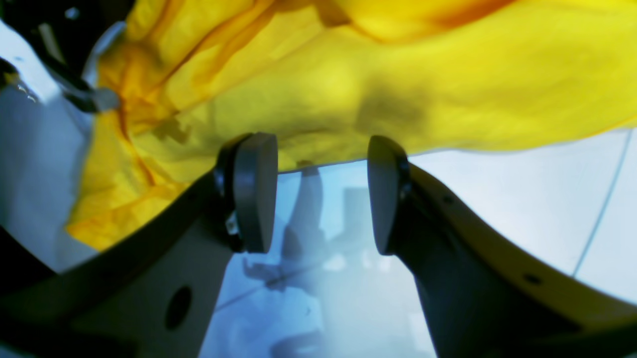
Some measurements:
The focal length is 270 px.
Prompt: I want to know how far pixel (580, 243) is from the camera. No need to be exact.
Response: The depth is 0.15 m.

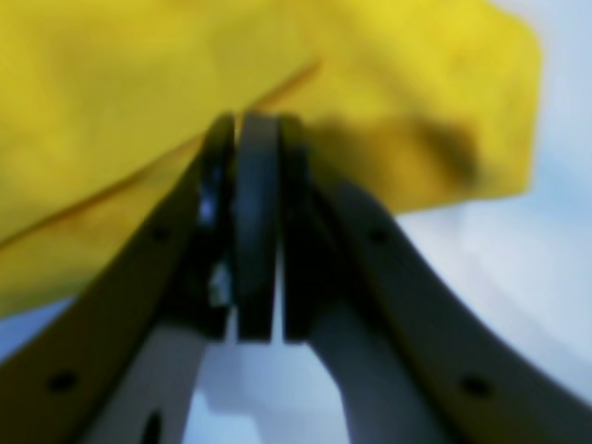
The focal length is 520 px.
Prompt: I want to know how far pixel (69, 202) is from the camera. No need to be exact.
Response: The depth is 0.15 m.

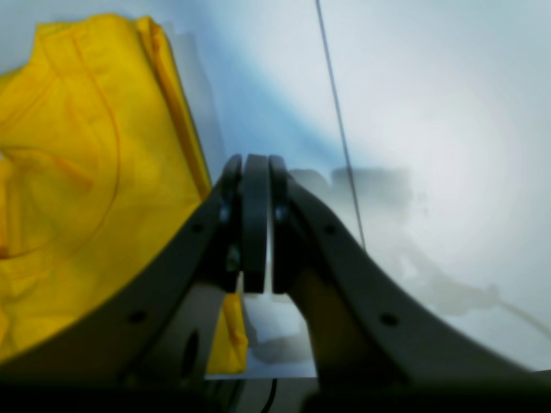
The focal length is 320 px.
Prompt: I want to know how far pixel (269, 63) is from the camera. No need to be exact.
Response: The depth is 0.16 m.

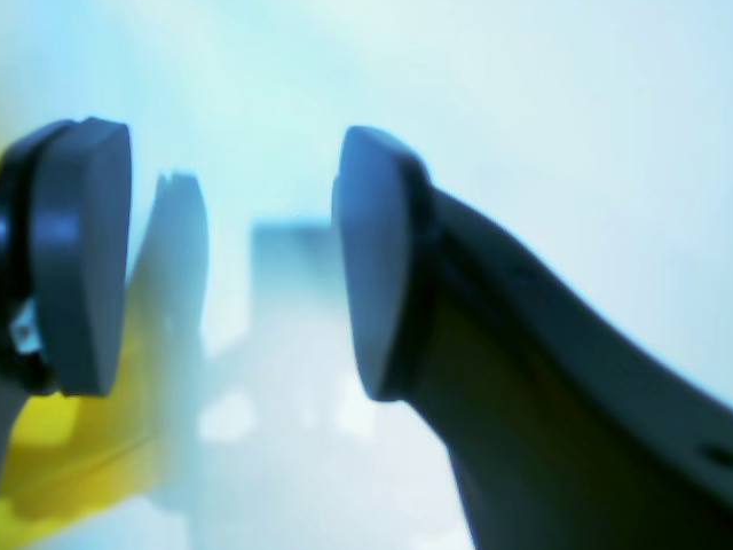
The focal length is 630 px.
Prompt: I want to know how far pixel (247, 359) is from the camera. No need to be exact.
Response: The depth is 0.17 m.

